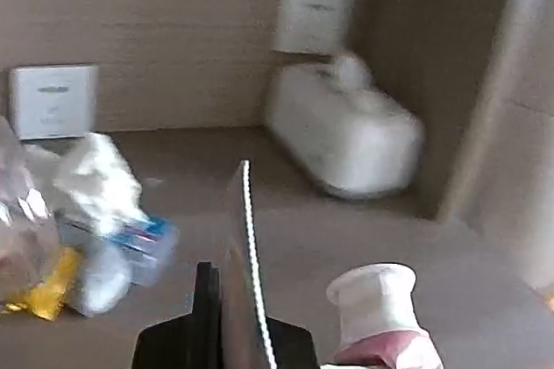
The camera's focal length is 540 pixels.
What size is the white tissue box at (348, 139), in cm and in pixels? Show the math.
Actual span ≈ 18.7 cm
Opposite edges: (268, 102), (414, 170)
Apparent span = √((414 - 268)² + (170 - 102)²) = 161 px
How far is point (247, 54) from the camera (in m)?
0.62
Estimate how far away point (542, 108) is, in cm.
63.8
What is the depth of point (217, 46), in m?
0.60
